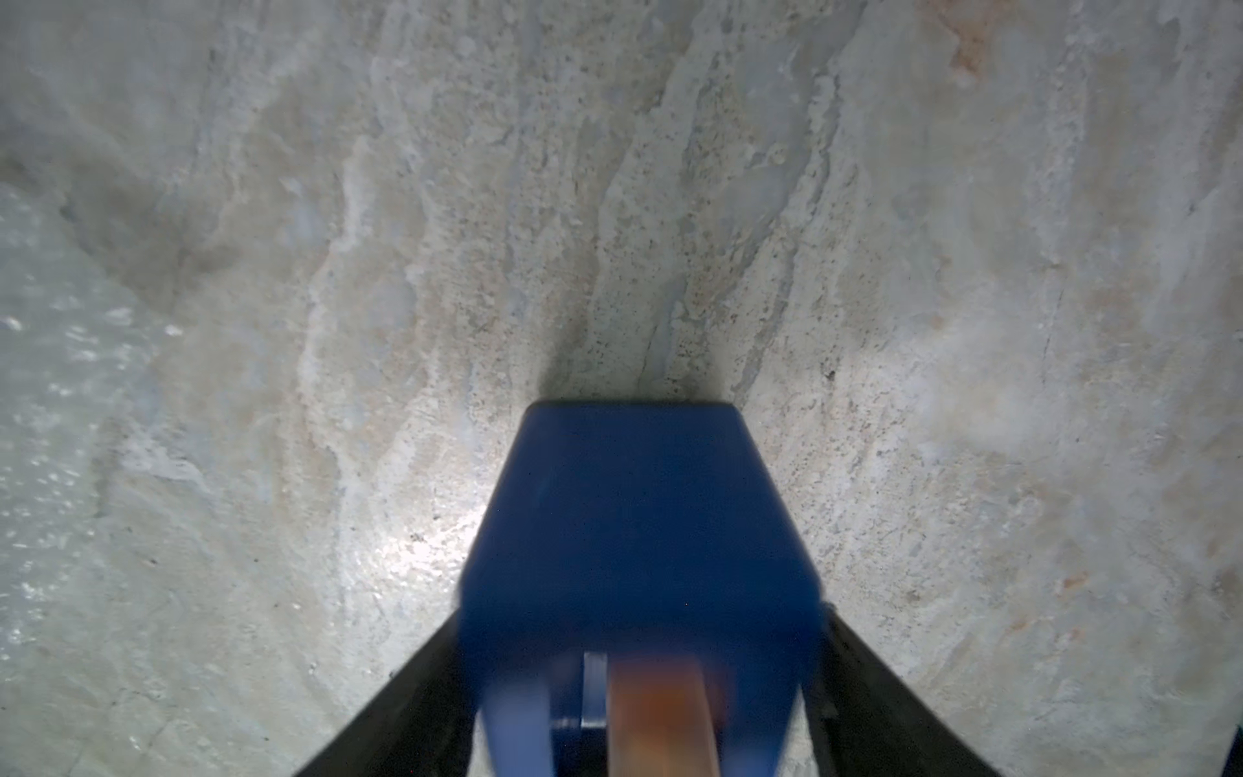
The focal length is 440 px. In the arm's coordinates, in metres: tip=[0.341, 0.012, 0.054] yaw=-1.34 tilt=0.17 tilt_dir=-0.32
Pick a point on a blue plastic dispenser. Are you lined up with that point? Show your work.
Blue plastic dispenser: at (639, 539)
Spot straight below the gripper: (621, 496)
Error right in the image ≈ 0.000 m
Error up in the image ≈ 0.028 m (measured parallel to the ground, though from here the point appears below the landing spot)
Image right, in the arm's axes = (cos(yaw), sin(yaw)) = (cos(-1.34), sin(-1.34)) = (0.229, -0.973)
Image up, in the arm's axes = (-sin(yaw), cos(yaw)) = (0.973, 0.229)
Move = error right * image right + error up * image up = 0.000 * (0.229, -0.973) + 0.028 * (0.973, 0.229) = (0.027, 0.006) m
Goal = tip + move = (0.341, 0.012) + (0.027, 0.006) = (0.368, 0.018) m
Length of the move = sqrt(0.027^2 + 0.006^2) = 0.028 m
Lined up (within 0.02 m)? 0.028 >= 0.02, so no
